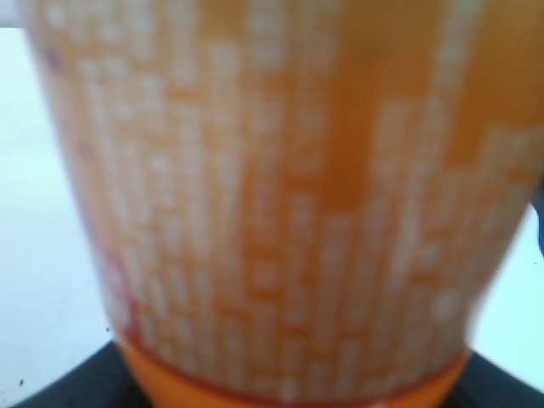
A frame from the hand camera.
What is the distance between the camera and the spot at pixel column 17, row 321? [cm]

about 17.2 centimetres

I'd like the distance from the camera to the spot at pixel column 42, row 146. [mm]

about 273 millimetres

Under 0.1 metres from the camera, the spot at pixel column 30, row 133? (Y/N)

N

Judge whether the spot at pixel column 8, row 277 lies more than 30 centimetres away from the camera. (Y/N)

N

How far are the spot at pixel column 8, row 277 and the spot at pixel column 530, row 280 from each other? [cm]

about 24.1 centimetres

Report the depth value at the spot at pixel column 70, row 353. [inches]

about 6.3 inches

